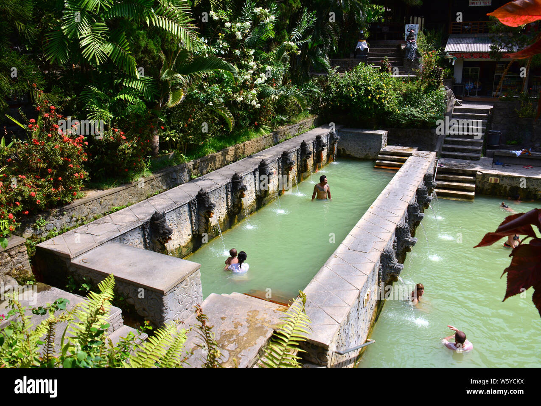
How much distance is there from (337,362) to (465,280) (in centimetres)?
459

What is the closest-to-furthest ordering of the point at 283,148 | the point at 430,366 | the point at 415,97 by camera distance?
the point at 430,366 → the point at 283,148 → the point at 415,97

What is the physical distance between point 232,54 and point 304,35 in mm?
5397

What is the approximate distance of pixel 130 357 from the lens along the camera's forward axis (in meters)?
3.06

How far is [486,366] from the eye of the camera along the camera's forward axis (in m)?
6.18

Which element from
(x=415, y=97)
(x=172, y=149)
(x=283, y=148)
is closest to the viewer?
(x=172, y=149)

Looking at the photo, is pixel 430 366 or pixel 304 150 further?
pixel 304 150

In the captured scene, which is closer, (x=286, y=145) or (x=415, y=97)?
(x=286, y=145)

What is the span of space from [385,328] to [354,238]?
174cm

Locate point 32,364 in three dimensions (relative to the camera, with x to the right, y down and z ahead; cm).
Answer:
(-177, 120, 294)

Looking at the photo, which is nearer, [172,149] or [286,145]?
[172,149]

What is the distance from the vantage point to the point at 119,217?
8113 millimetres

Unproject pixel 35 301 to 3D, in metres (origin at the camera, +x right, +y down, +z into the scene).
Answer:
(-3.42, 1.43, 5.76)

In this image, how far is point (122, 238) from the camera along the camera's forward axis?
7.47 meters

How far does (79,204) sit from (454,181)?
1237 cm

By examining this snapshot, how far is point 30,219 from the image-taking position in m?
6.88

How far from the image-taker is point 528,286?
1203 mm

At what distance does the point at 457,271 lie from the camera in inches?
349

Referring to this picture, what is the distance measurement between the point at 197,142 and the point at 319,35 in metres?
9.97

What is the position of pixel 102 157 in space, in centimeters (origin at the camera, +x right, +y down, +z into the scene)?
(-376, -102, 885)

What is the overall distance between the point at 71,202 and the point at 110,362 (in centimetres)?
547

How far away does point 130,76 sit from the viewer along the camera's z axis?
9.46 m

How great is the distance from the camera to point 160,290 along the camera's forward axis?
5627 mm
